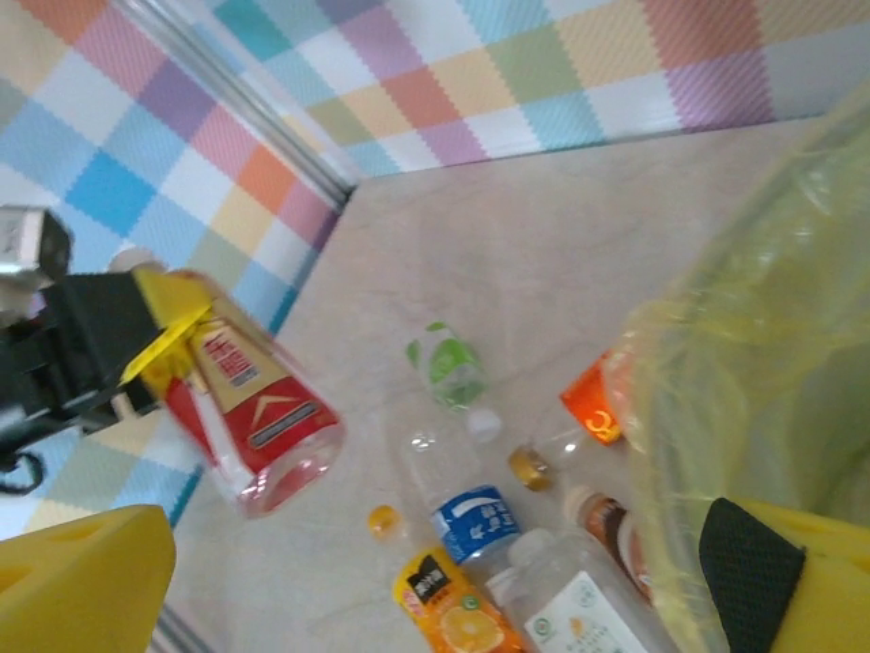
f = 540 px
From the camera's view, is the white cap near (536, 540) to the right of my hand? yes
Robot gripper question: is the bottle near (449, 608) more than 80 centimeters from the fingertips in a straight line? no
